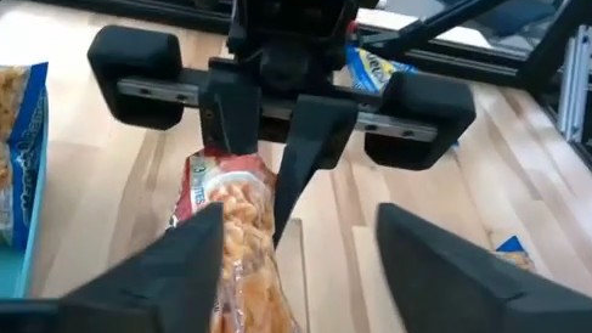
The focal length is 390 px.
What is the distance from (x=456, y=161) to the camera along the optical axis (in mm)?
439

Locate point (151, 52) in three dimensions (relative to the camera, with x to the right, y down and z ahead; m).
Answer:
(-0.069, -0.054, 0.179)

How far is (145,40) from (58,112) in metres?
0.214

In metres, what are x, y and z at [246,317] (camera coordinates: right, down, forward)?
(-0.016, 0.048, 0.126)

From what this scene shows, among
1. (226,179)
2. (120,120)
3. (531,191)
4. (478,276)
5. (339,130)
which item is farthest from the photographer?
(531,191)

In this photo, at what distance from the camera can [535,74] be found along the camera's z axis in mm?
578

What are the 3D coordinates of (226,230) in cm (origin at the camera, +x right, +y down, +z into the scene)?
(-2.5, 2.3, 14.2)

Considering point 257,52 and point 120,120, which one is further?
point 120,120

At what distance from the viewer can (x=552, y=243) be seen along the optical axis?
387 mm

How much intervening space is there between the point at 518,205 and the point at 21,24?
569 mm

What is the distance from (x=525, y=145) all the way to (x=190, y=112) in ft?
1.308

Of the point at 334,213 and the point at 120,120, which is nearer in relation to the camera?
the point at 120,120

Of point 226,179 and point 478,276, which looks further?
point 226,179

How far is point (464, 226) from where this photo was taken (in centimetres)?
37.3

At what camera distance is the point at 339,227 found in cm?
33.6

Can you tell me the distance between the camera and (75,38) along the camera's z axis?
0.422 metres

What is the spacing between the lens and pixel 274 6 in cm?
17.5

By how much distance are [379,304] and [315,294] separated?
0.049m

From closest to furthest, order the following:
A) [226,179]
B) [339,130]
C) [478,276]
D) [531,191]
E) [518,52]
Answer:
[478,276] → [226,179] → [339,130] → [531,191] → [518,52]

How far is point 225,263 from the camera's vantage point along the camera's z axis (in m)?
0.133

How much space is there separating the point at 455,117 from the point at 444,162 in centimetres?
25.4

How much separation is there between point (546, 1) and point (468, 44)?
169.3cm

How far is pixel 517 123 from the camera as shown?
527 millimetres
